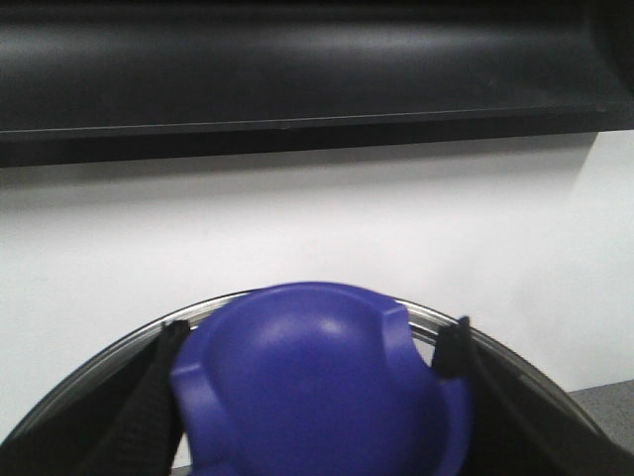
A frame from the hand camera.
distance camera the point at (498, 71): 37.9 cm
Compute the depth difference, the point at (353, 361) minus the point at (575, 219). -37.6 cm
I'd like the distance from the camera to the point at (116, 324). 40.4 cm
